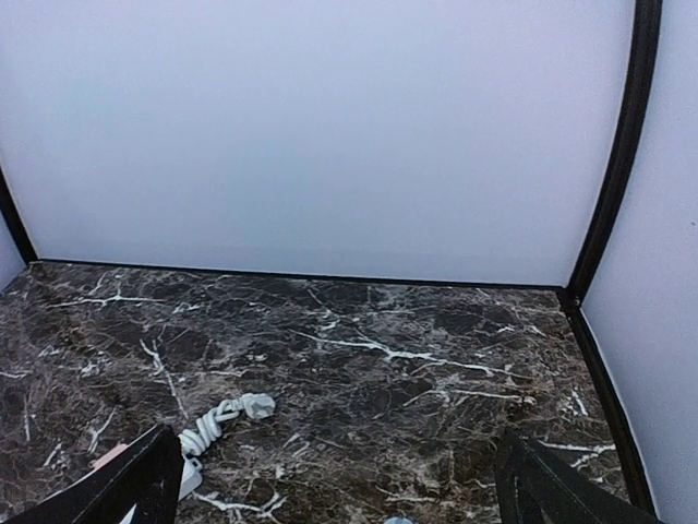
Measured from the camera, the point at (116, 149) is 541 mm away.
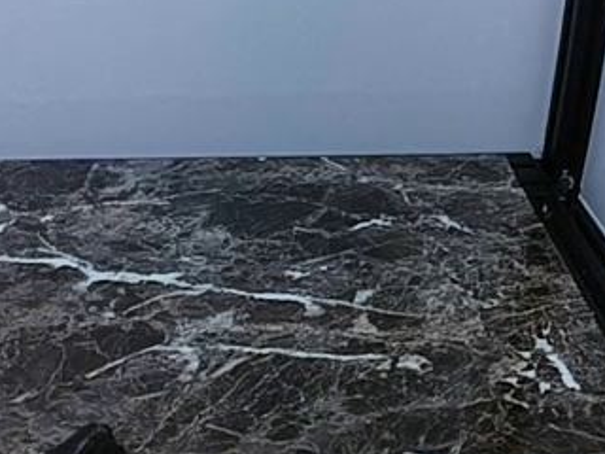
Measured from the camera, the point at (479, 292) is 352 mm away.
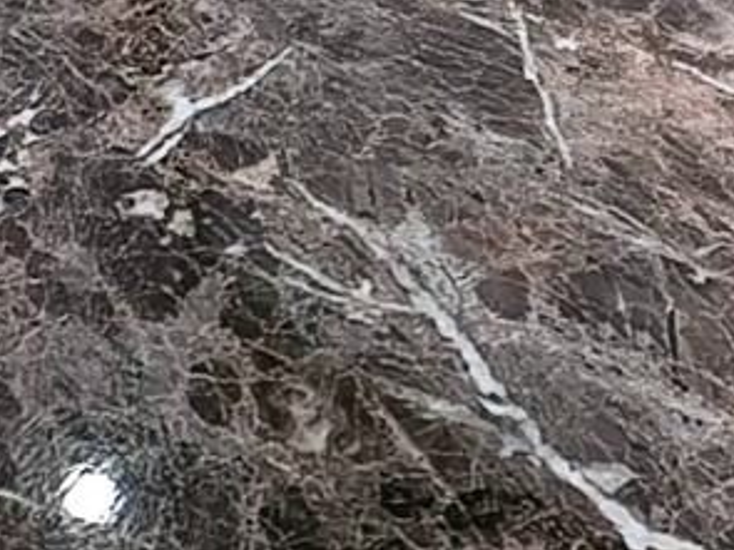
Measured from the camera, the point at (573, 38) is 304 mm away.
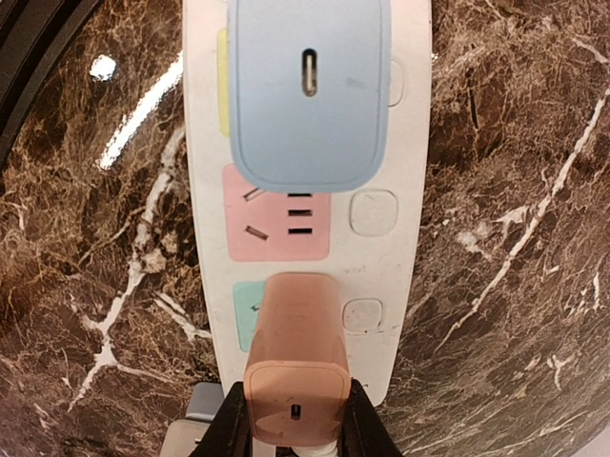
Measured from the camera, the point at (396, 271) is 113 mm away.
